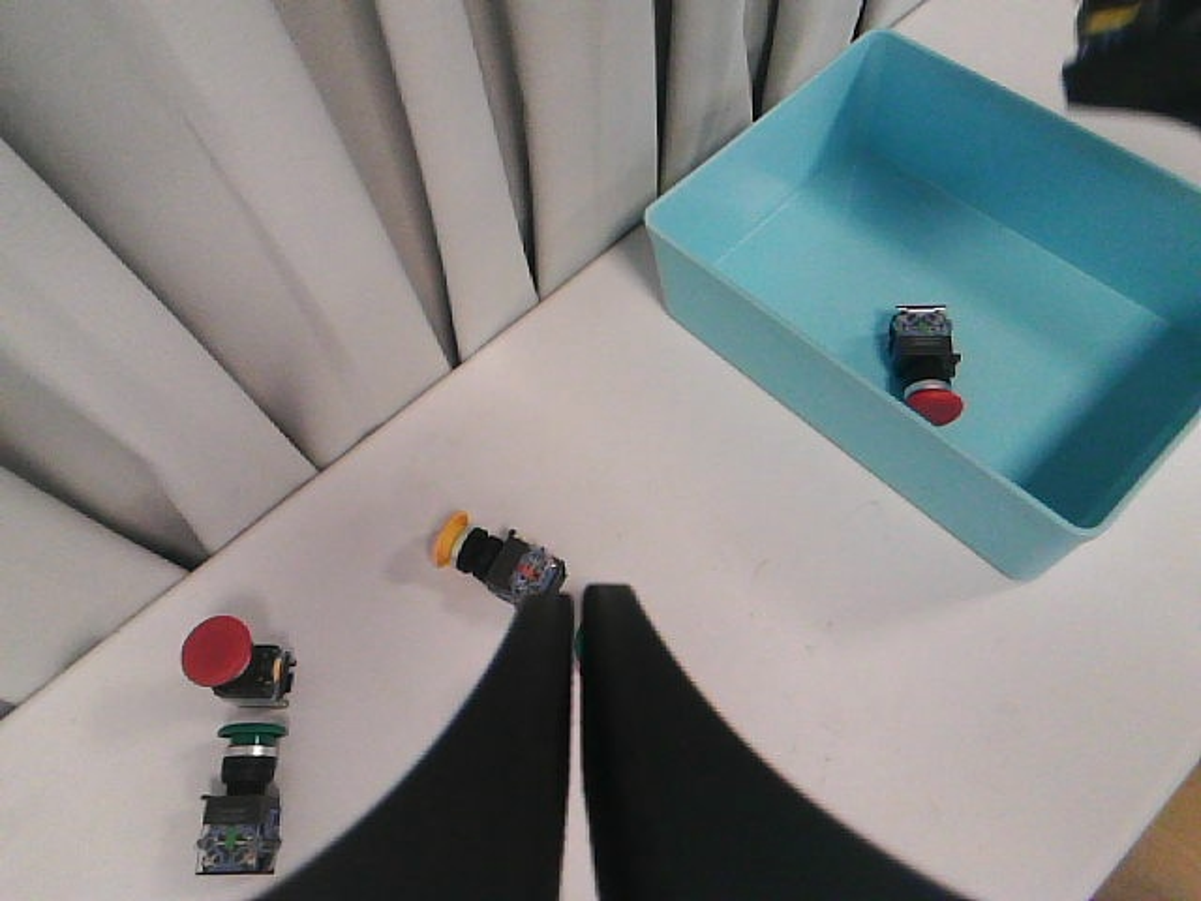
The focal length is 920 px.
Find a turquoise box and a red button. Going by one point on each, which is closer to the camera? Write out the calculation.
Turquoise box: at (903, 183), depth ≈ 69.9 cm
Red button: at (218, 646), depth ≈ 50.2 cm
Compare the depths: 50.2 < 69.9
Closer: red button
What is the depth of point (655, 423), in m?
0.627
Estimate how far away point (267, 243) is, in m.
0.447
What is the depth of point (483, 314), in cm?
63.9
